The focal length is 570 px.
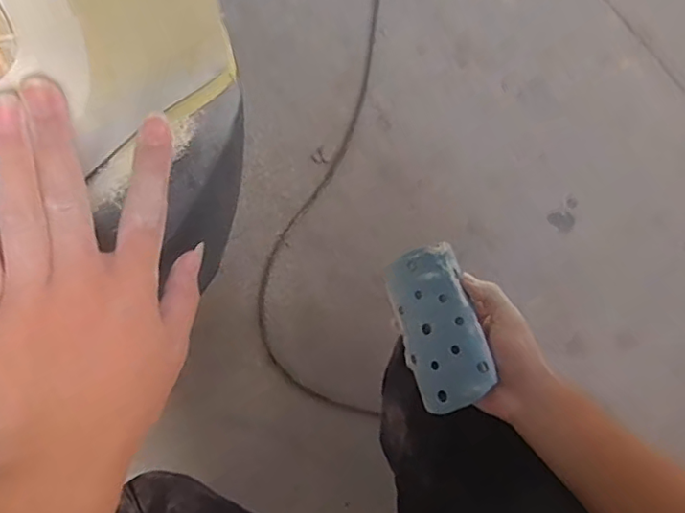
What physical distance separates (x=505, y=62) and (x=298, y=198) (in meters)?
0.421

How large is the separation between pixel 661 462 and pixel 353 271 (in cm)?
50.0

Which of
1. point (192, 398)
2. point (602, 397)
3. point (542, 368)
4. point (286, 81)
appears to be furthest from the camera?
point (286, 81)

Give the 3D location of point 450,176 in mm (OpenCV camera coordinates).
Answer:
(171, -127, 900)

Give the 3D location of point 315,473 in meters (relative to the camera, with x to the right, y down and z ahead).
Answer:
(-0.039, 0.310, 0.807)

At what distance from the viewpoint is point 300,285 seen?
873 mm

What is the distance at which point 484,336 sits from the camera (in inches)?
19.90

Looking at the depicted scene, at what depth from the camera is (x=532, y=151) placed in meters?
0.938

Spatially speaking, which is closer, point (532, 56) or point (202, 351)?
point (202, 351)

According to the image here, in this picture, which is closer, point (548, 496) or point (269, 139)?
point (548, 496)

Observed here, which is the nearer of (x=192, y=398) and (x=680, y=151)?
(x=192, y=398)

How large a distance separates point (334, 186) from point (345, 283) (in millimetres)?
167

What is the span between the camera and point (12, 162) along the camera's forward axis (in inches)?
9.57

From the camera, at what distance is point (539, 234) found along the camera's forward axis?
908mm

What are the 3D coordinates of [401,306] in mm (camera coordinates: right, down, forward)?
(56, 47, 535)

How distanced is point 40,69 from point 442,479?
489mm

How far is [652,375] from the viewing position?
2.850 ft

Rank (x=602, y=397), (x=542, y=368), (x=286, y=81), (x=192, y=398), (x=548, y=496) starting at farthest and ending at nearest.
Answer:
(x=286, y=81) > (x=602, y=397) > (x=192, y=398) > (x=548, y=496) > (x=542, y=368)

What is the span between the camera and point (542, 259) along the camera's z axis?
900mm

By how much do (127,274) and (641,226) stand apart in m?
0.856

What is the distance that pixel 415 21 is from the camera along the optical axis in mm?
994

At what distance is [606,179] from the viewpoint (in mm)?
920

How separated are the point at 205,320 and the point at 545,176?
1.912ft
